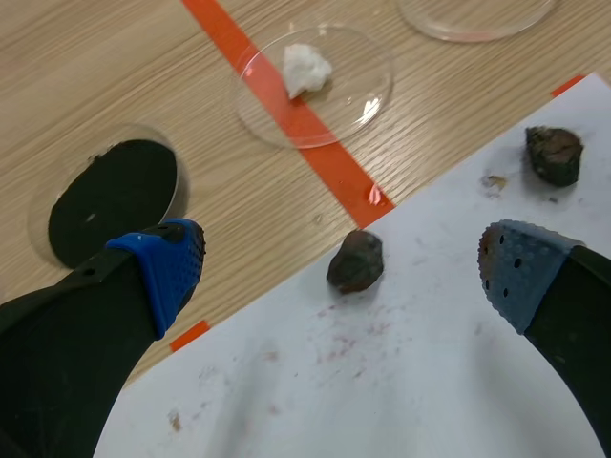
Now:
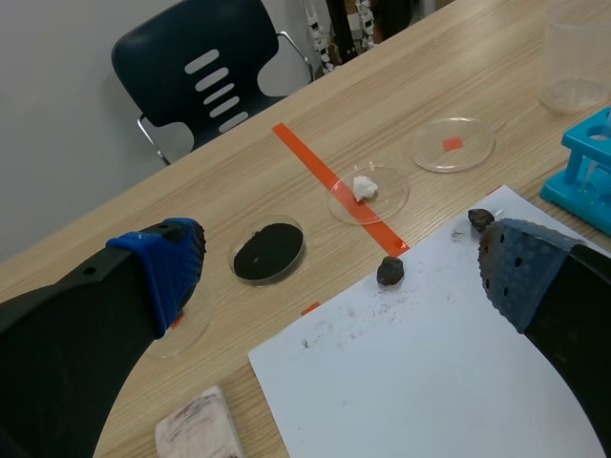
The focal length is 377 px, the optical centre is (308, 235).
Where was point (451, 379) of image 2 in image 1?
out of view
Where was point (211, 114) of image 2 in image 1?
out of view
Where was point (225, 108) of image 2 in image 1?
out of view
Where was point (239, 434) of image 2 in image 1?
out of view
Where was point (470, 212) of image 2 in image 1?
[532, 134]
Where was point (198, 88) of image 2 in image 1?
out of view
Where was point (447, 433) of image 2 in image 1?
out of view
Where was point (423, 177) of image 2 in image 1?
[421, 52]
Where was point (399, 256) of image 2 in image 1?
[374, 224]
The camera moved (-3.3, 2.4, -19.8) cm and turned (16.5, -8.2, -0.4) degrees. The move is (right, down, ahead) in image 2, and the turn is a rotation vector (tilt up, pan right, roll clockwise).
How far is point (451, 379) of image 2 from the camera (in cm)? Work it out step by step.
Same point in image 1: out of view, so can't triangulate
Depth ~ 27.8 cm
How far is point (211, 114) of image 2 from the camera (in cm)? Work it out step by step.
Same point in image 1: out of view, so can't triangulate
Depth ~ 119.7 cm
